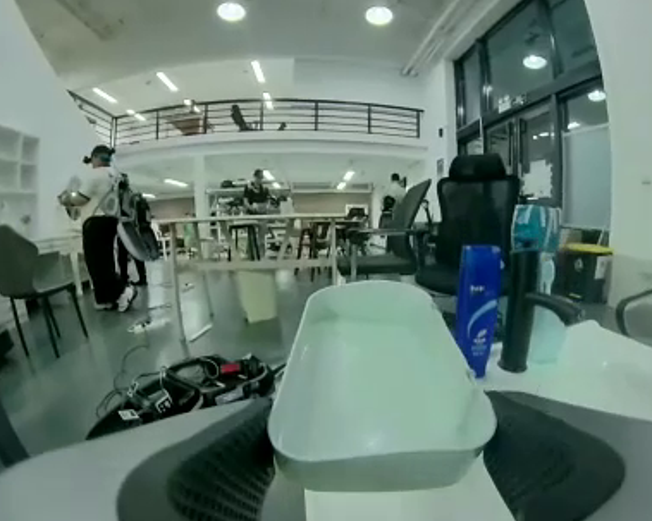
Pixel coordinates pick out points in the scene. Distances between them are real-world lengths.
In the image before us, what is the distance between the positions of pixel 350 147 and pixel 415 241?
4.642 metres

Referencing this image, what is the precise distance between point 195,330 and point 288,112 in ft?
17.282

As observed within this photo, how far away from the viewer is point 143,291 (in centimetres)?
282.9

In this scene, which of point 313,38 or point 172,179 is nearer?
point 313,38

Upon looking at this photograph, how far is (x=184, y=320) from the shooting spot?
73.86 inches

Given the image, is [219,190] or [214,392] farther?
[219,190]

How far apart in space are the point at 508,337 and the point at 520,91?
468.9 centimetres

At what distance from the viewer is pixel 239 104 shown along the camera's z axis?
5420 mm

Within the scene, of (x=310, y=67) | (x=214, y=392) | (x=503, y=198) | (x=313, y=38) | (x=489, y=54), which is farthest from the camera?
(x=310, y=67)

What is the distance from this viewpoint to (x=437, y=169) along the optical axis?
5121 mm

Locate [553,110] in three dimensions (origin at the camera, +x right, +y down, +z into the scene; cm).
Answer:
(284.0, -204.3, 233.8)

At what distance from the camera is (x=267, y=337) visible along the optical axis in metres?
1.559

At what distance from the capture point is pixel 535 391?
243mm

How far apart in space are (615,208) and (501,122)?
8.632ft

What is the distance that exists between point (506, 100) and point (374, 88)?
315.2cm

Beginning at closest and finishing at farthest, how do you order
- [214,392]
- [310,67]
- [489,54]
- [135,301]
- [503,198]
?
[214,392] < [503,198] < [135,301] < [489,54] < [310,67]

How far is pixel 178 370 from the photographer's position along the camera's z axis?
3.191ft

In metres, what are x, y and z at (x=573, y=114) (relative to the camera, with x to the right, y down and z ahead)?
(2.995, -1.940, 2.127)

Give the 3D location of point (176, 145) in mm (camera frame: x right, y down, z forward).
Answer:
(-3094, -2327, 4904)

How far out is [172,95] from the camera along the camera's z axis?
5.410 meters

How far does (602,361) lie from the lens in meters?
0.255

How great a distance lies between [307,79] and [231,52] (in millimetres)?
1776
